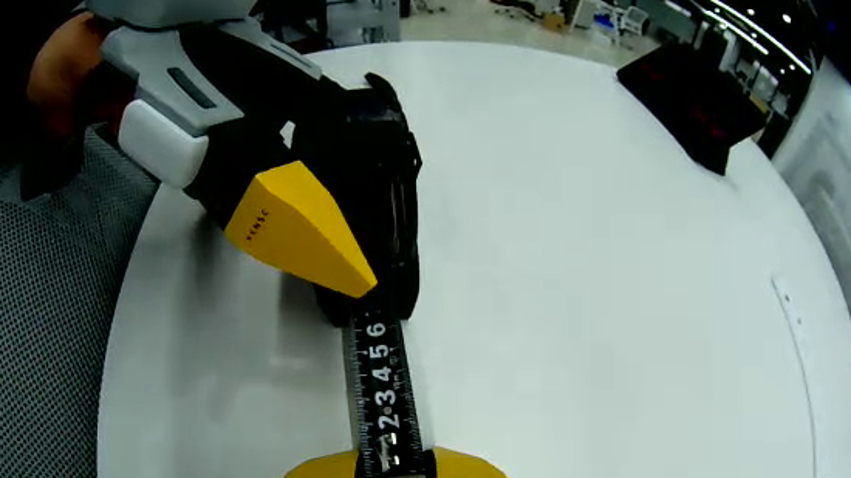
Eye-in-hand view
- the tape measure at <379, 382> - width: 2.3cm
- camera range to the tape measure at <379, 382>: 11.9cm
